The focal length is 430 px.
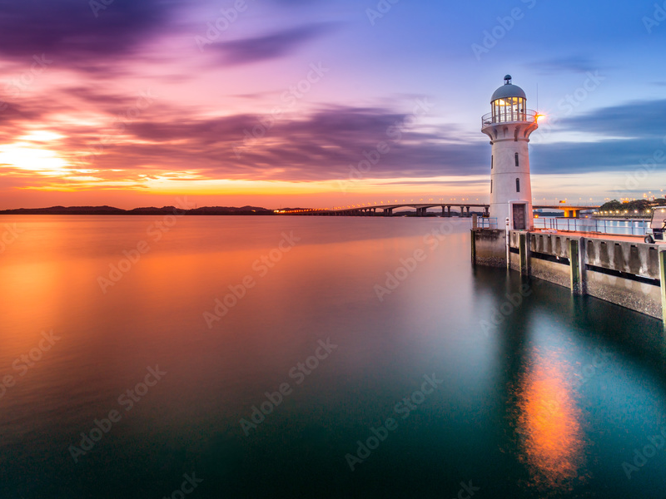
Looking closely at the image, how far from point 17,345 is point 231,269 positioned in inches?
779

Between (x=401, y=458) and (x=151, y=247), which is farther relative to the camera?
(x=151, y=247)

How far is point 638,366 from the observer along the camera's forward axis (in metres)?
10.7

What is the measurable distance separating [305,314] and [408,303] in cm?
505

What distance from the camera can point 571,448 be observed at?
7188mm

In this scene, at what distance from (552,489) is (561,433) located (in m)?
1.78

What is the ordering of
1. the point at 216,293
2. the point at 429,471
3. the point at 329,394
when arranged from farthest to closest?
the point at 216,293, the point at 329,394, the point at 429,471

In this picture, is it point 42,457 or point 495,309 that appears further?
point 495,309

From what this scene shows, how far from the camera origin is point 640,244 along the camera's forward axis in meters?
12.9

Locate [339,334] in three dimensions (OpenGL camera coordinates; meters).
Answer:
(0.20, -2.94, -14.73)

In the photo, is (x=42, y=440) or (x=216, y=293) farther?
(x=216, y=293)

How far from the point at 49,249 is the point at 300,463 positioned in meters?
51.7

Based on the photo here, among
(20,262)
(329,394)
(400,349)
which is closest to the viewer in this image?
(329,394)

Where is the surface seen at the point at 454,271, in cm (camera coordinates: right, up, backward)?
(845, -155, -2986)

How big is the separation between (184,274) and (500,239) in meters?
21.1

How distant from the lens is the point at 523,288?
69.5 feet

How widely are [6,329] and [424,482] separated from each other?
52.4 feet

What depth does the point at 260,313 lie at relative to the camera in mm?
18040

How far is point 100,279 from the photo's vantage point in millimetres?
26990

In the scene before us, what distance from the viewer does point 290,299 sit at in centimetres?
2116

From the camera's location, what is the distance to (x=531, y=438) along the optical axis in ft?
24.9

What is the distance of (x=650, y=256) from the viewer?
12.5 m

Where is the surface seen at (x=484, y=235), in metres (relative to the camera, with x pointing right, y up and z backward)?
(9.36, 0.84, -26.70)
